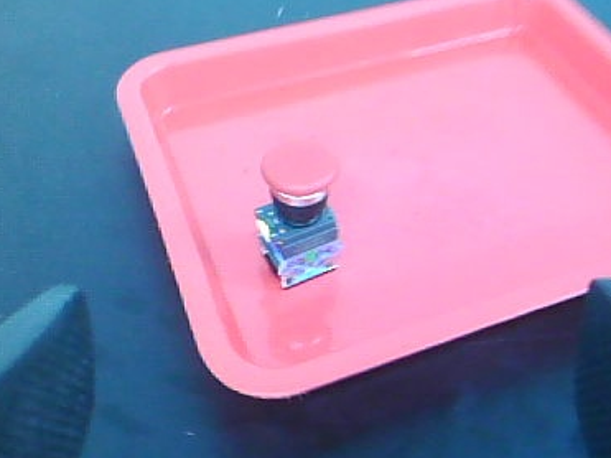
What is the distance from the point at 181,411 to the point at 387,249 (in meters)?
0.140

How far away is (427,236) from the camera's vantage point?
46.3 cm

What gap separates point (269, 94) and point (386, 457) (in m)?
0.260

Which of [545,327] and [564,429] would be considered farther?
[545,327]

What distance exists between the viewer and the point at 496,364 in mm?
413

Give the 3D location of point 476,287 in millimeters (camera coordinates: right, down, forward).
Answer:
(92, 31, 441)

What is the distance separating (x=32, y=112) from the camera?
53.7 centimetres

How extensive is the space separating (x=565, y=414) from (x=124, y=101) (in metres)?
0.304

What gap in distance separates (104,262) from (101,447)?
10.5 cm

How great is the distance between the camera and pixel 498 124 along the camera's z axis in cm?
53.0

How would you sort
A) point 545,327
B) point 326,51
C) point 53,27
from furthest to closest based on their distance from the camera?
1. point 53,27
2. point 326,51
3. point 545,327

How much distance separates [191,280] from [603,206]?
0.810 feet

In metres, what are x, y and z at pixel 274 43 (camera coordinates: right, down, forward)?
(-0.021, -0.124, 0.538)

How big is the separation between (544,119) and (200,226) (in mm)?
240

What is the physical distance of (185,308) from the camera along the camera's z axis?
1.298 feet

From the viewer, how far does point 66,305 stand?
10.9 centimetres

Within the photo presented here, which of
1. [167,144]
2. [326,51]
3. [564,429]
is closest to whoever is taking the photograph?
[564,429]

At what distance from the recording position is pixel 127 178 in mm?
496

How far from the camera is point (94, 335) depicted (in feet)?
1.388

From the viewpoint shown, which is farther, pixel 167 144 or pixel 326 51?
pixel 326 51

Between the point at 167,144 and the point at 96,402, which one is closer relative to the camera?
the point at 96,402

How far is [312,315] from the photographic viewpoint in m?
0.428

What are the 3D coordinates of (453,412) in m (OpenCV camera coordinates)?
(0.071, 0.086, 0.397)
